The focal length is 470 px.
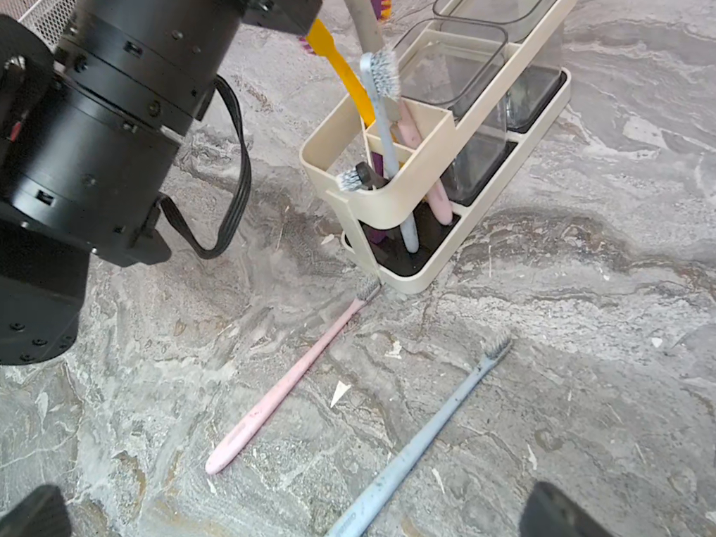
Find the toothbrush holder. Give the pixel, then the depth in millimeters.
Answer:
[383,201], 292 millimeters

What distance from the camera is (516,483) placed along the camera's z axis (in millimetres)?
295

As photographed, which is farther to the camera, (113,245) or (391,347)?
(391,347)

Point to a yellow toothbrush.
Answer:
[341, 75]

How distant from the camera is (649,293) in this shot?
32.9 centimetres

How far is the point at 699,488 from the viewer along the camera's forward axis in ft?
0.897

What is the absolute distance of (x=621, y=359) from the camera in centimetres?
31.4

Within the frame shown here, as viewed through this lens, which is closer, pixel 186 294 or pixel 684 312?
pixel 684 312

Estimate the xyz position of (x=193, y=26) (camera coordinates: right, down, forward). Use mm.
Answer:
(-63, -85, 167)

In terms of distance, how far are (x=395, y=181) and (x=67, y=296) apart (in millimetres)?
186

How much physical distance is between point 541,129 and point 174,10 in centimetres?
32.9

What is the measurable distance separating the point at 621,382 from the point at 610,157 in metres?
0.169

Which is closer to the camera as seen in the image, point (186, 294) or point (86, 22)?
point (86, 22)

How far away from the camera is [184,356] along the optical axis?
16.19 inches

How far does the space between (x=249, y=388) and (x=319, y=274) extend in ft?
0.351

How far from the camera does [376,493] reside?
0.996 feet

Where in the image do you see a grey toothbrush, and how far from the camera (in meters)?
(388,141), 0.296 meters

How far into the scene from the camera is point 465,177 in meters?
0.377

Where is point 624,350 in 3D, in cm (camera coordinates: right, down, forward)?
(15.9, 4.6, 31.6)

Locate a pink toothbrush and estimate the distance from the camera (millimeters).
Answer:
(284,385), 360 millimeters

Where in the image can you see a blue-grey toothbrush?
(416, 447)

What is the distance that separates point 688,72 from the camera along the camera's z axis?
408 millimetres
